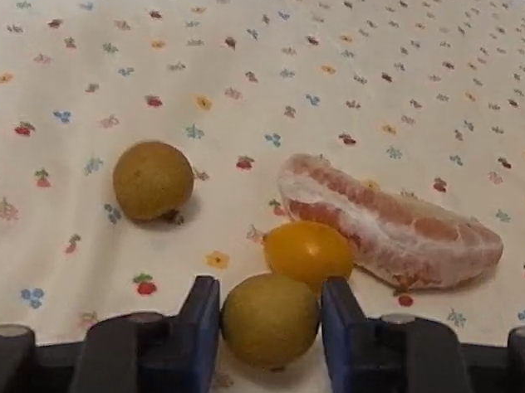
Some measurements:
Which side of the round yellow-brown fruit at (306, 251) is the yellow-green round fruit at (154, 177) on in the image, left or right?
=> Left
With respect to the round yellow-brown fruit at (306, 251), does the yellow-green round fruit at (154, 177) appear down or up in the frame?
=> Up
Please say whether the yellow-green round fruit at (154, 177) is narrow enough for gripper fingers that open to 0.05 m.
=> Yes
